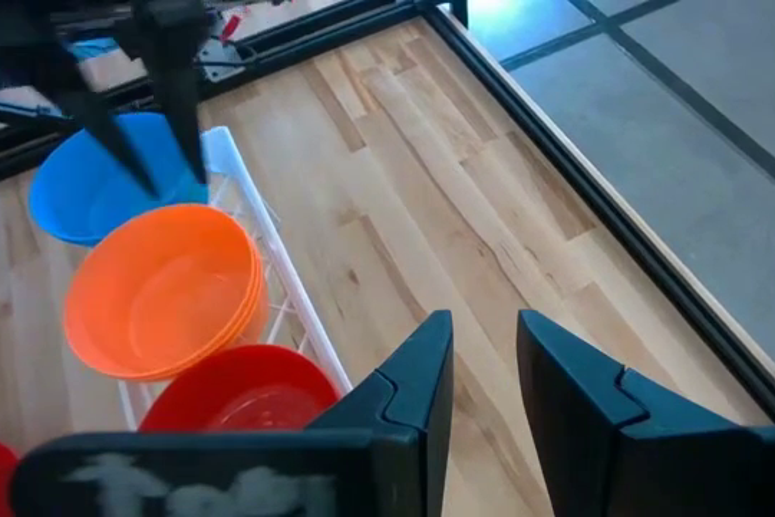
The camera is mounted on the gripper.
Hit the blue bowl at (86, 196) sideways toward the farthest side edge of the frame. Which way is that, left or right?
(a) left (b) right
b
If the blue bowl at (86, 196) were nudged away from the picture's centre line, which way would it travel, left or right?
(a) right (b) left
b
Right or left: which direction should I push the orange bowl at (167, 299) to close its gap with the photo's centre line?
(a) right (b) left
a
